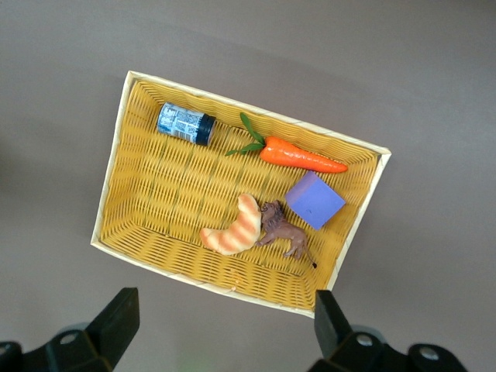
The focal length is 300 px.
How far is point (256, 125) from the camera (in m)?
0.453
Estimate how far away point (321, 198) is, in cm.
44.1
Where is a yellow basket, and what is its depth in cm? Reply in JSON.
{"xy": [169, 186], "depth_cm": 51.1}
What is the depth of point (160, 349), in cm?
58.3
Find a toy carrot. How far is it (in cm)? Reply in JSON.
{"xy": [277, 151], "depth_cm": 45.5}
